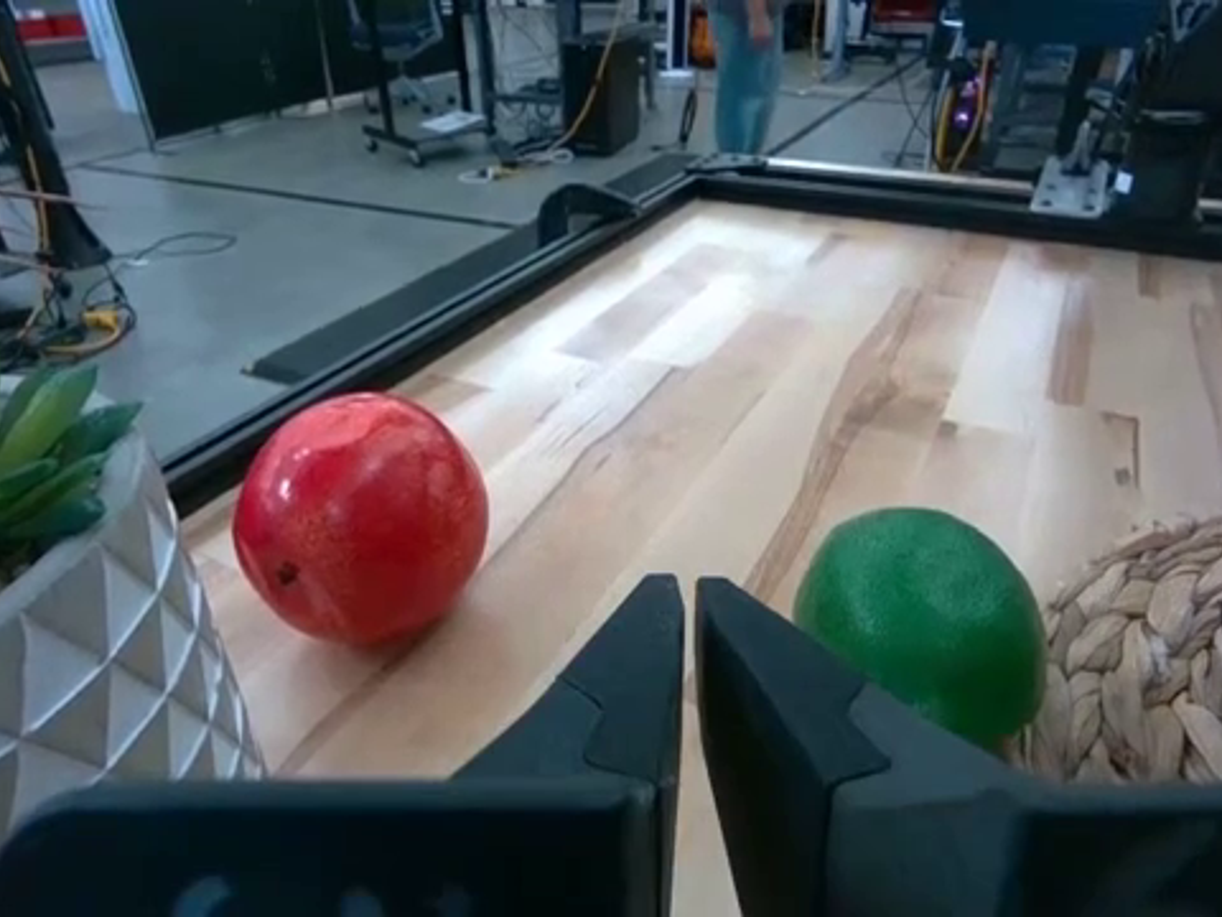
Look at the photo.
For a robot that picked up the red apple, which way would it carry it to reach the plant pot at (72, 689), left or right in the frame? Left
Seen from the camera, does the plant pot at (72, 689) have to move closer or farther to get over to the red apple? Farther
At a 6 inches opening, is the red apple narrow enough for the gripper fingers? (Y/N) Y
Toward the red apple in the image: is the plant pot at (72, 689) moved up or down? Up
